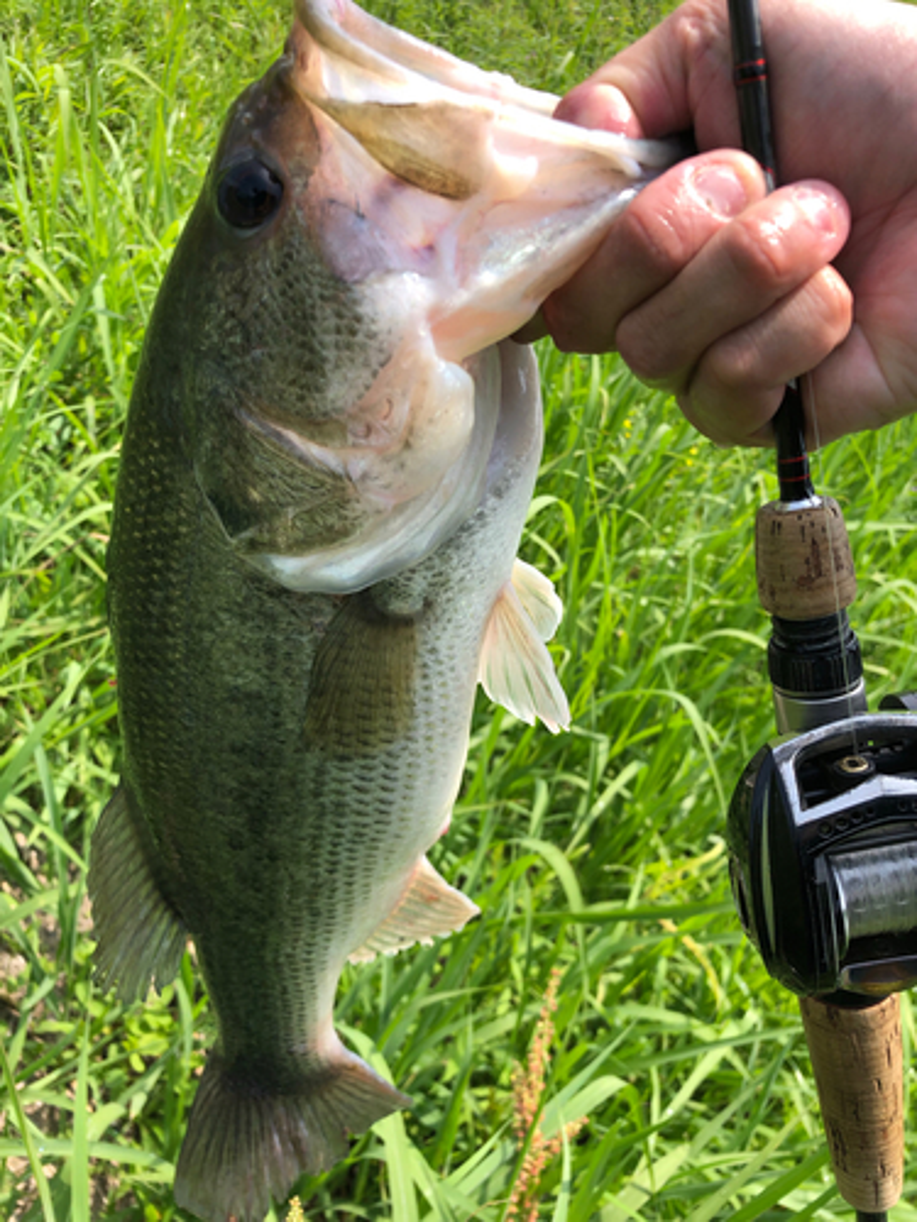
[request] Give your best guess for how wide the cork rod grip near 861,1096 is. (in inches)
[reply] 1.1 in
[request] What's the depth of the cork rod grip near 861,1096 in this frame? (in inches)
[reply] 20.8 in
